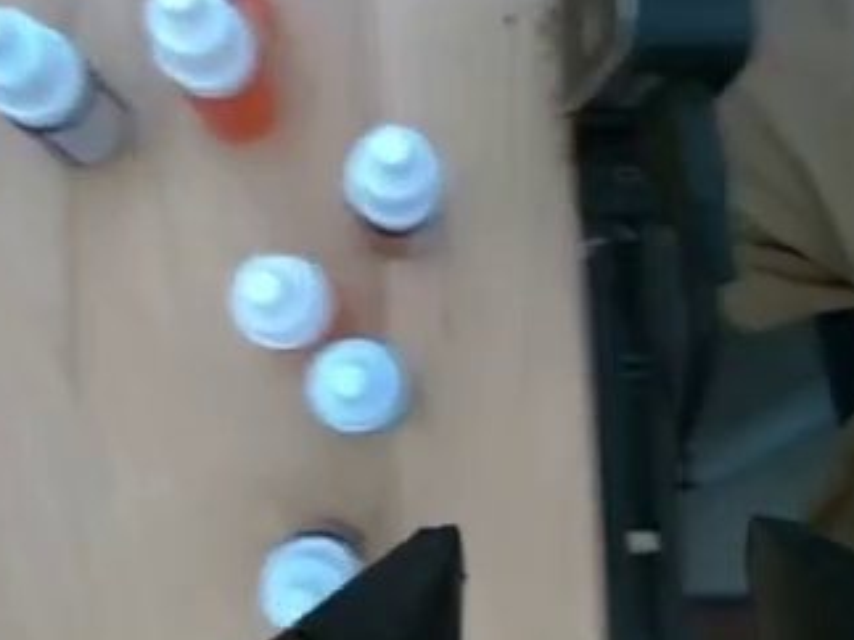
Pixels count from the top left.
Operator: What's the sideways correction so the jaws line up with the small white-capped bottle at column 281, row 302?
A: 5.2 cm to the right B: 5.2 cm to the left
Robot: B
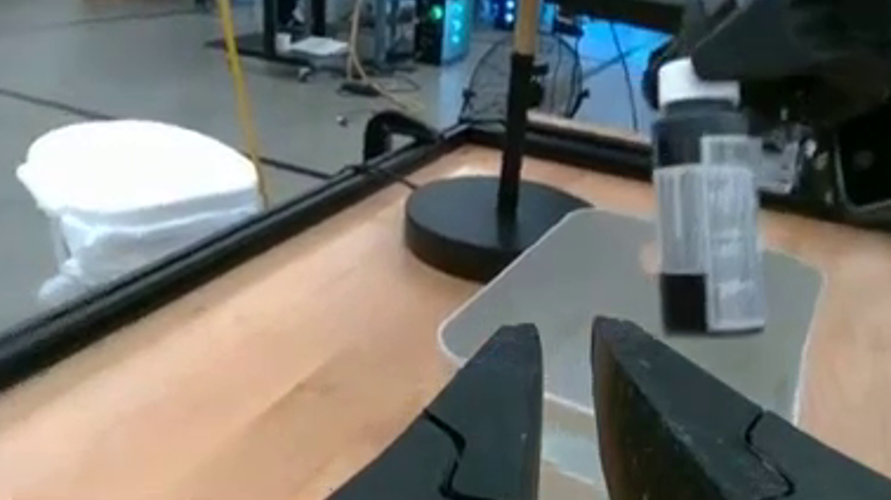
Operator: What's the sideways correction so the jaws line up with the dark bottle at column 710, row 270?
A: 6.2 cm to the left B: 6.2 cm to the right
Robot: B
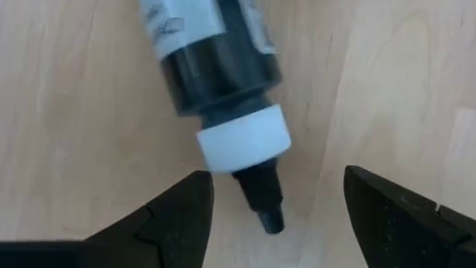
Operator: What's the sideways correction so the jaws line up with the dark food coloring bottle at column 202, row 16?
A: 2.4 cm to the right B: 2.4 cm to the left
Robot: B
